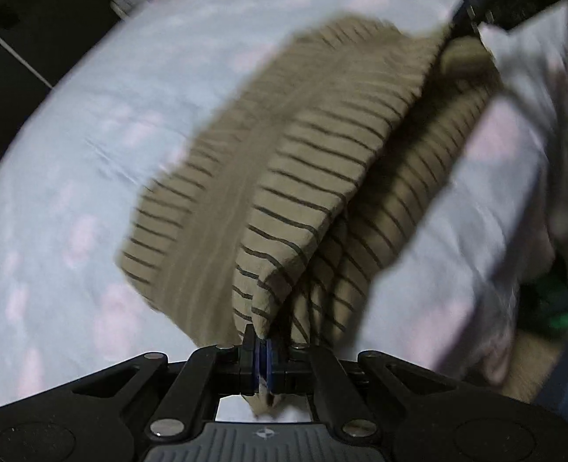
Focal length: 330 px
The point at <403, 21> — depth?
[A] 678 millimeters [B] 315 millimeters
B
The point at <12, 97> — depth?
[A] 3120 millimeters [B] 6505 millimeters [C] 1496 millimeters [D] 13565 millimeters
C
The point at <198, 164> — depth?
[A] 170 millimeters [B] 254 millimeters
B
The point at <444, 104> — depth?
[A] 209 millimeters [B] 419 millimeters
A
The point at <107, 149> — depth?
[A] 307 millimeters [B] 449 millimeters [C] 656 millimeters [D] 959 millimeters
B
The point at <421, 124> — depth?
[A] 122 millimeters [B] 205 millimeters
B
